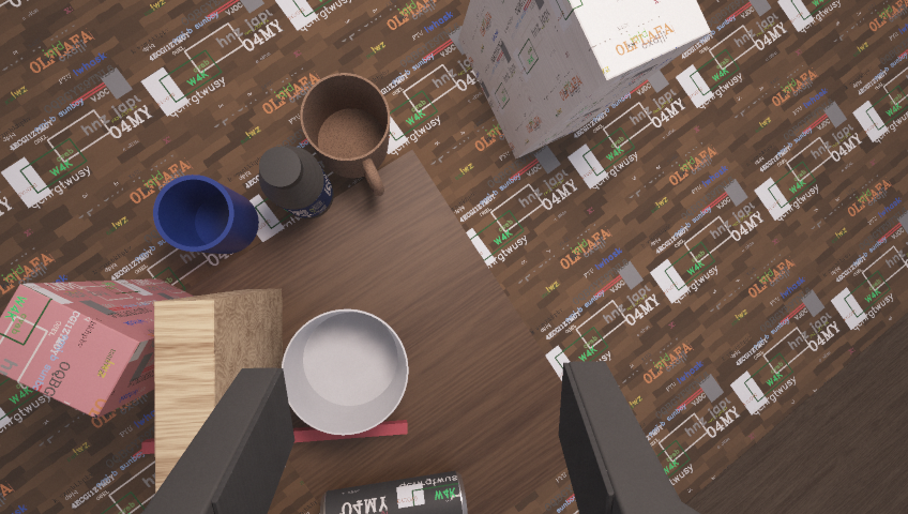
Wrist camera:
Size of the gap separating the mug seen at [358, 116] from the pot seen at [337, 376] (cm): 10.6
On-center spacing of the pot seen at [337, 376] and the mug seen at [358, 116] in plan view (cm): 21.7
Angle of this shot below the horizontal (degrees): 83
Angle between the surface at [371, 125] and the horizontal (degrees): 0
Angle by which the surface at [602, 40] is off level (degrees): 0
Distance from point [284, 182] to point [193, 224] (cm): 17.3
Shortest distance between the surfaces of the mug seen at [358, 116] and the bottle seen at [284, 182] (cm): 0.6
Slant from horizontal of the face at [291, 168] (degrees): 0
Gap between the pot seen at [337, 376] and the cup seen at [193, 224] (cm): 9.6
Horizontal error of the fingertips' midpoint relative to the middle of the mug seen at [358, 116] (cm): 17.0
